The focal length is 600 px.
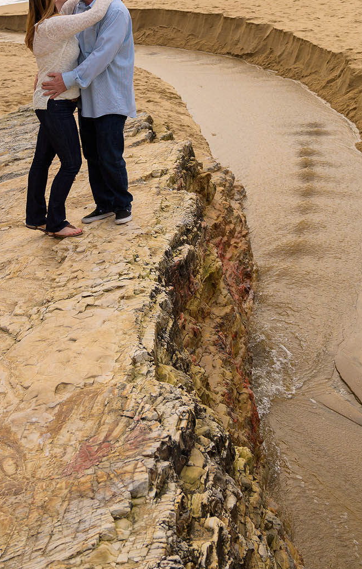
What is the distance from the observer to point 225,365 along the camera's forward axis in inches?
133

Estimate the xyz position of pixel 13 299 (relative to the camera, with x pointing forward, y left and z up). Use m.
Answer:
(2.85, 0.78, -0.06)

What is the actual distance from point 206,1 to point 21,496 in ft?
48.9

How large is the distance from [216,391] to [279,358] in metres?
1.16

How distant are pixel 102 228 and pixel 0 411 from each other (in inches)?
55.5

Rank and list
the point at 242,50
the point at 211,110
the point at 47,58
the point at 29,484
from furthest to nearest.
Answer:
the point at 242,50
the point at 211,110
the point at 47,58
the point at 29,484

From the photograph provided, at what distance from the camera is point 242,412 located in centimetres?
330

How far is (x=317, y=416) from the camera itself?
3.67m

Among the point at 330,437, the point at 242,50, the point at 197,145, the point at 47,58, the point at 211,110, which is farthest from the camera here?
the point at 242,50

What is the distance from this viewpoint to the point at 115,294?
2.71 m

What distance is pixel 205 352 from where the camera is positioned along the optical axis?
3.28 m

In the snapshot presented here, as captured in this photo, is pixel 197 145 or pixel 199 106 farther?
pixel 199 106

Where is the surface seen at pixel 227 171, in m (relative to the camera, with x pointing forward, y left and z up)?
(5.89, -0.46, 1.12)

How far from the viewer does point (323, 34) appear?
34.8 feet

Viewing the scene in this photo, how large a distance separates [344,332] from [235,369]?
3.89 ft

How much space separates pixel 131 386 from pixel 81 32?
6.00 feet

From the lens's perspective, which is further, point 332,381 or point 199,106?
point 199,106

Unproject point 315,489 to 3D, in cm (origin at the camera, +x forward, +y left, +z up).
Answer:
(323, -68, -102)

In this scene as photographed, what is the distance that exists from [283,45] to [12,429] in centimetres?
1049

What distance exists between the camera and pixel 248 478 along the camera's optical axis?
2.60 meters

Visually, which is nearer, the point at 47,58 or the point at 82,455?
the point at 82,455

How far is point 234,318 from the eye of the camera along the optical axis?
3.82 m

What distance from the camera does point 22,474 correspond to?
1.91 meters
